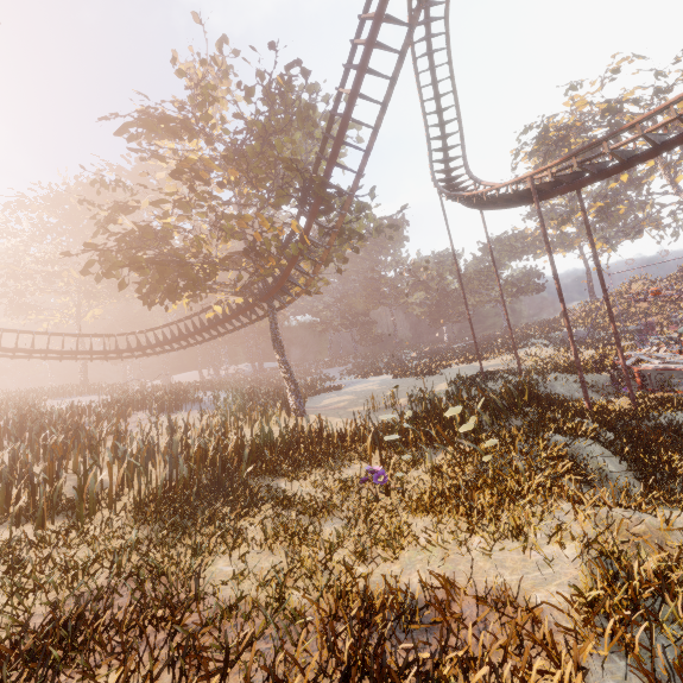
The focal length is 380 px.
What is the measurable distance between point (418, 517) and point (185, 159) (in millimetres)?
14827

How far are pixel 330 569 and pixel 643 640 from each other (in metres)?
3.76

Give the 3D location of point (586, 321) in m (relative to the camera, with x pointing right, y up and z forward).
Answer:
(29.93, 2.57, 47.28)

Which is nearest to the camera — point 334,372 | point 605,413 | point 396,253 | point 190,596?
point 190,596

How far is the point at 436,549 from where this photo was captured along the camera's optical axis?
20.3 ft

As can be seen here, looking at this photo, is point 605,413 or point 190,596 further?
point 605,413

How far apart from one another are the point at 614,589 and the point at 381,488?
17.6 feet

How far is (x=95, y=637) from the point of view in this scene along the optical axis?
13.3ft

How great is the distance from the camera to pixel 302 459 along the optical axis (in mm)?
11865

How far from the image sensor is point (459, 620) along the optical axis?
4.23 metres

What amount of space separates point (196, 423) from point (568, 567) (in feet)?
59.7

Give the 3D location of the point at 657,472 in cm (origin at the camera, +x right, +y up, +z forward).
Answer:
(819, -337, 1023)

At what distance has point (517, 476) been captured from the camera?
783cm

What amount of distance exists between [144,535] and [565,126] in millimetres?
48861

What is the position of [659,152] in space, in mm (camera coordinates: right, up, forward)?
(9982, 5954, 11955)

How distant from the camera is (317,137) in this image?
68.6ft

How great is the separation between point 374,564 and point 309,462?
5.33 metres

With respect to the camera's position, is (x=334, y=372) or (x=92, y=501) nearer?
(x=92, y=501)

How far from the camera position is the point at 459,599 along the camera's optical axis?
4915 mm

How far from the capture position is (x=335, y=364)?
78929mm

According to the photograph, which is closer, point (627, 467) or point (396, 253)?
point (627, 467)

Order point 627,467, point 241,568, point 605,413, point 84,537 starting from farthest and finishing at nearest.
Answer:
point 605,413 > point 627,467 > point 84,537 > point 241,568

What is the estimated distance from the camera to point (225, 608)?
4488 mm
